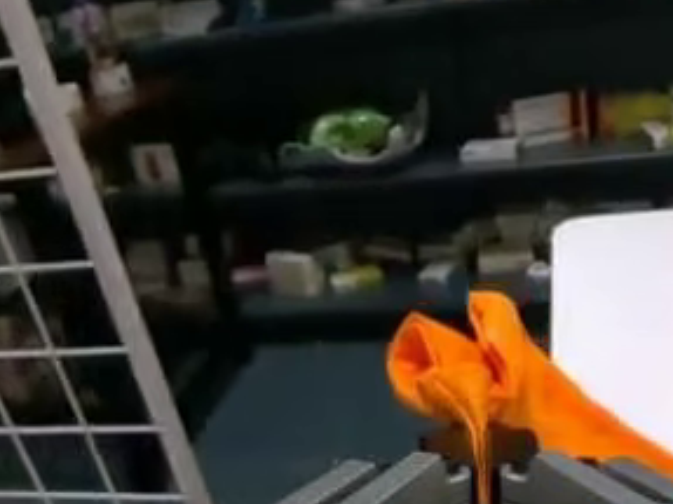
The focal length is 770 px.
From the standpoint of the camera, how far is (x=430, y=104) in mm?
1994

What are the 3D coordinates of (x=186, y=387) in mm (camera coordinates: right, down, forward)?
(-372, 346, 2022)

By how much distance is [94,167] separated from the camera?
225.4cm

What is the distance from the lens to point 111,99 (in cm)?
169.0

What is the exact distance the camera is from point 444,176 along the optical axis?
1.767 meters

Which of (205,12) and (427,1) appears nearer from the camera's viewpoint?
(427,1)

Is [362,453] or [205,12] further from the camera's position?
[205,12]

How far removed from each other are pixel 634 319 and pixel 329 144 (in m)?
1.396

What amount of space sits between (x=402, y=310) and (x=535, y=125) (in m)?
0.568

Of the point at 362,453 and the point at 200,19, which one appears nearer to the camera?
the point at 362,453

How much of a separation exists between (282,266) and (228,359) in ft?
1.025

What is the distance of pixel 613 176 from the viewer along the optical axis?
1900mm

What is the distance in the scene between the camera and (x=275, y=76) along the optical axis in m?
2.084

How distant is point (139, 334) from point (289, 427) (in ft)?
4.889

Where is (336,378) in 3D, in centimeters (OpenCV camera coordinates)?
(0.7, 32.4, 199.2)

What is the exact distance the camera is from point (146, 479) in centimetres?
174.1

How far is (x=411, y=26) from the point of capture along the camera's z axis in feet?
6.324

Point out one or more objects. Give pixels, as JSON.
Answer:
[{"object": "orange fabric", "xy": [479, 369]}]
